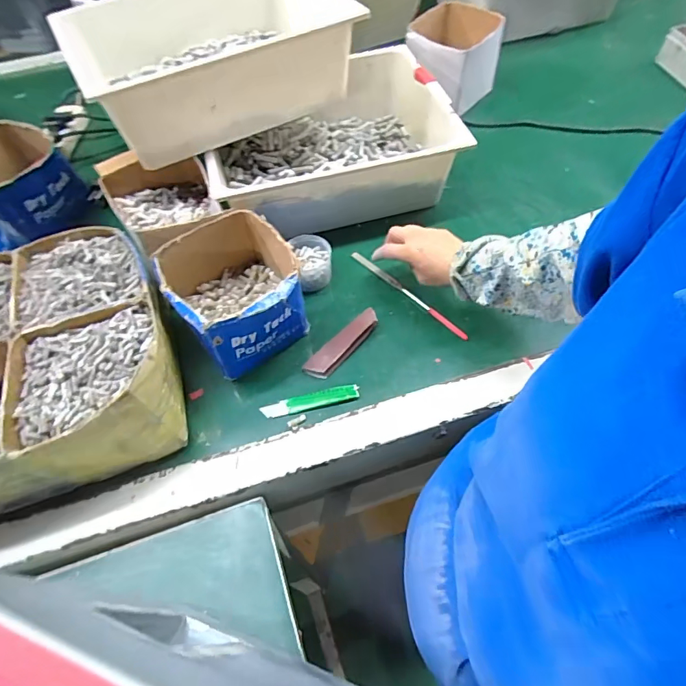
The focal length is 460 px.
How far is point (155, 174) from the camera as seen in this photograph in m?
0.644

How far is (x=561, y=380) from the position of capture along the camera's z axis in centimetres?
22.1

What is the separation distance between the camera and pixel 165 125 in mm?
580

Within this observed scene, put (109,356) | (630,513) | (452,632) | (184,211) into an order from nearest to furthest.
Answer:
(630,513) → (452,632) → (109,356) → (184,211)

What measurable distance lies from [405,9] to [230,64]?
59.9 cm

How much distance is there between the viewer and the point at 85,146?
2.746ft

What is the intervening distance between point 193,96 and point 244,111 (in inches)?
2.88

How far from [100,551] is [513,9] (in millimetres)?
1135

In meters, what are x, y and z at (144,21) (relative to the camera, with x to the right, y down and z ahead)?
(-0.303, -0.492, 0.700)

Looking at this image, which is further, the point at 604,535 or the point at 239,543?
the point at 239,543

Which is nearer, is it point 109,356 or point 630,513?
point 630,513

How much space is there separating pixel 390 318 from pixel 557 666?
1.468 feet

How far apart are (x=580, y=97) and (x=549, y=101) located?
0.058 m

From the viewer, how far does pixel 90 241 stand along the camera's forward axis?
554 mm

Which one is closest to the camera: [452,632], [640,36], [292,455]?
[452,632]

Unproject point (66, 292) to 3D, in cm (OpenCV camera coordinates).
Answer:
(-30.4, -5.6, 50.4)

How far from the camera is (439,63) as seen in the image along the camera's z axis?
0.735 m

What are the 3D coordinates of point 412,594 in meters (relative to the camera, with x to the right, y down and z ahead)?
(0.061, 0.222, 0.403)

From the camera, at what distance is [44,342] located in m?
0.480

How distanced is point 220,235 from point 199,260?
42 millimetres

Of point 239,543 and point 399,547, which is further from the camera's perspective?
point 399,547

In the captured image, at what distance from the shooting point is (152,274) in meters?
0.525

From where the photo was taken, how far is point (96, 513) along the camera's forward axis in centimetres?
48.4
